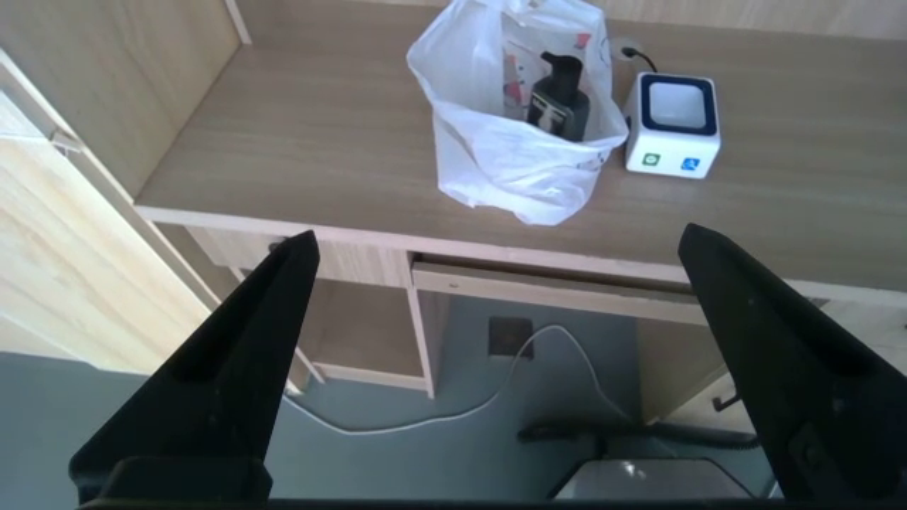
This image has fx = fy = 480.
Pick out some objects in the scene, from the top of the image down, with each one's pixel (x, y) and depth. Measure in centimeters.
- white plastic bag: [478, 63], 61.1 cm
- black pump bottle: [557, 105], 48.5 cm

